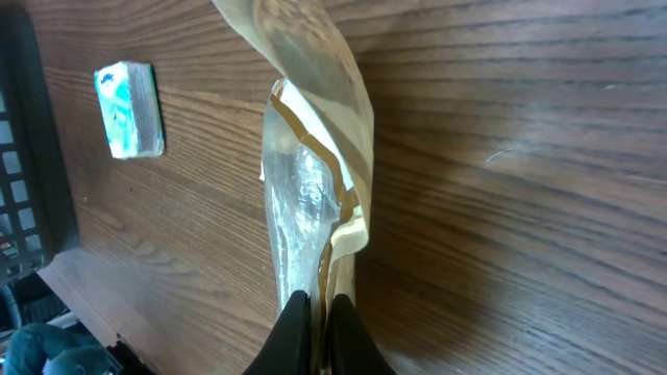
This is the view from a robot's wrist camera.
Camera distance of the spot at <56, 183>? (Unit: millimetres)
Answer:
About 452 millimetres
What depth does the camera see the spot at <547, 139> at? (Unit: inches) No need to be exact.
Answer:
About 5 inches
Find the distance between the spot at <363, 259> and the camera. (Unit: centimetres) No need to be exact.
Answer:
About 20 centimetres
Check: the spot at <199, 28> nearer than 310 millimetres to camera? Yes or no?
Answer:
Yes
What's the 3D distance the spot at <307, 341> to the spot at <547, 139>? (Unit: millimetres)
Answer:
About 119 millimetres
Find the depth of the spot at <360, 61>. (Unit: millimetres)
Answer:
About 170 millimetres
